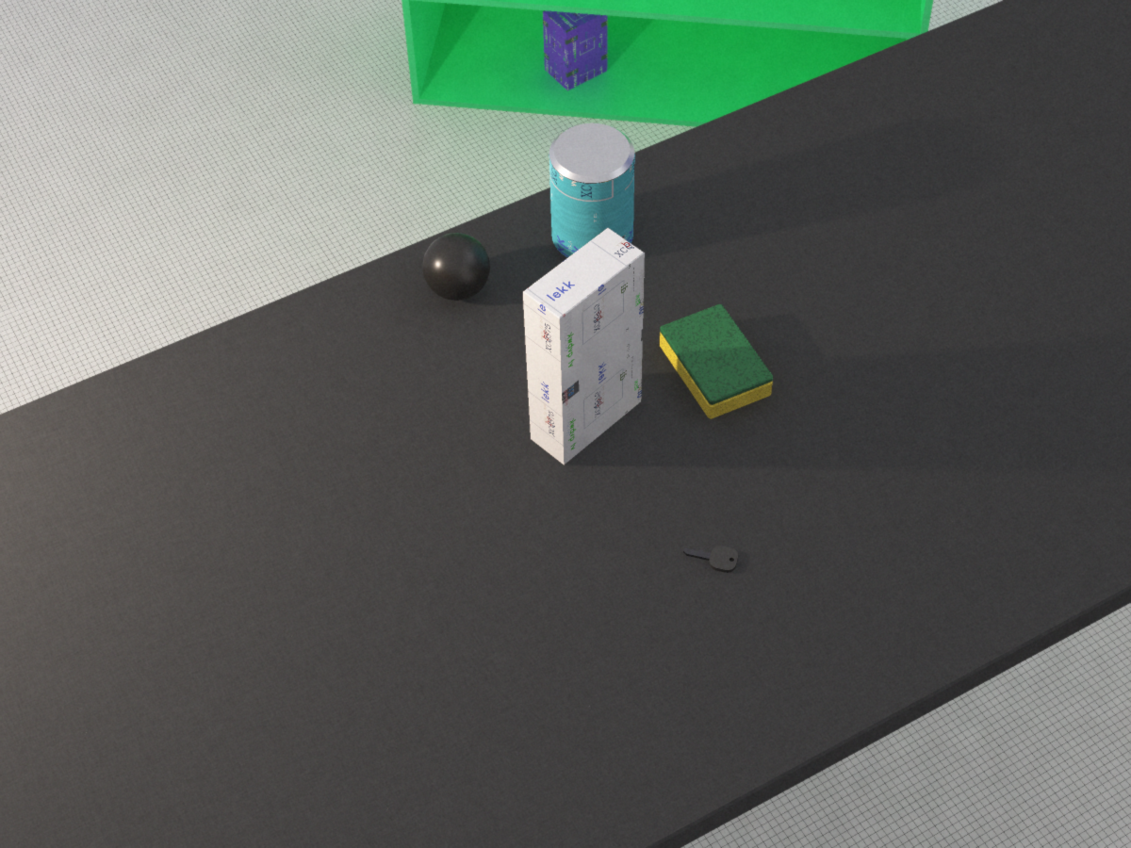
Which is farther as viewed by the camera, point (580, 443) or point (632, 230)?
point (632, 230)

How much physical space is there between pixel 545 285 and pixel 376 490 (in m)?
0.24

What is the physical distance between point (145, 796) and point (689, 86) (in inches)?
70.40

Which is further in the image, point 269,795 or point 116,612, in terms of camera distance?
point 116,612

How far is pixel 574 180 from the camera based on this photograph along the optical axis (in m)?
1.58

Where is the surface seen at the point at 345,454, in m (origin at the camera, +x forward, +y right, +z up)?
(1.539, -0.183, -0.025)

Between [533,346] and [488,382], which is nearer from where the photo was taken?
[533,346]

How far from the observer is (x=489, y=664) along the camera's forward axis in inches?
55.63

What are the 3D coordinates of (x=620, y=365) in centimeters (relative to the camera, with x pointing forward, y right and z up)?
(150.1, 4.5, 4.8)

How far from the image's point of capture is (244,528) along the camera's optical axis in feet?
4.91

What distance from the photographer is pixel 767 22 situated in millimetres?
2652

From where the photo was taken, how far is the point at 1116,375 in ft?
5.17

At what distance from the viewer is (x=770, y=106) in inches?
70.48

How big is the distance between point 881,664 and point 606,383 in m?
0.31

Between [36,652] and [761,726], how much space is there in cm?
55.8

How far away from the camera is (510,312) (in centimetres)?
163.3

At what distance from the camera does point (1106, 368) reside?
1581mm
